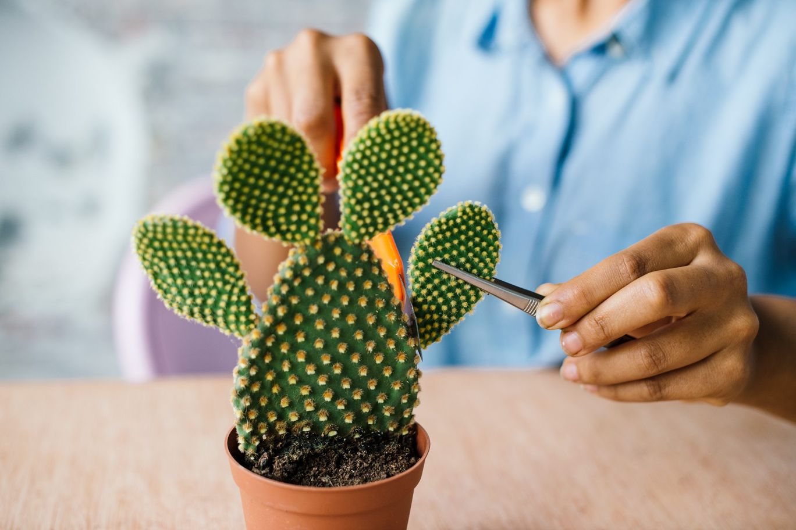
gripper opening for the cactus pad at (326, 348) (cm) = 7.0
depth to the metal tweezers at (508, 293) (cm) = 43.7
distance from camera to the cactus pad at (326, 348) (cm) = 40.9
